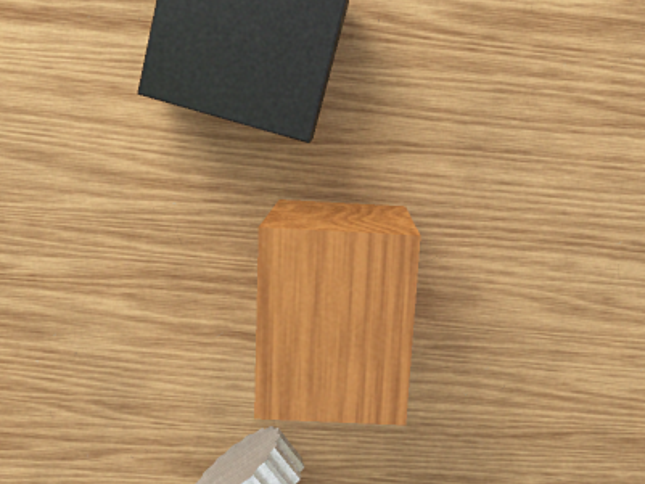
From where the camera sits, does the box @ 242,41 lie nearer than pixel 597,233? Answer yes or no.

yes

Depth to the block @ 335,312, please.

About 22.7cm.

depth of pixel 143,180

Roughly 28.5cm from the viewpoint.

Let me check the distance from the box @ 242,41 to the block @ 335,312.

Around 10.2cm, point to point.

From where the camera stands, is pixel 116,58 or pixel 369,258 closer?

Pretty sure it's pixel 369,258.

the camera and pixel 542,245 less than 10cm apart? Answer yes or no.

no

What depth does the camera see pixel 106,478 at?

About 31.4cm.

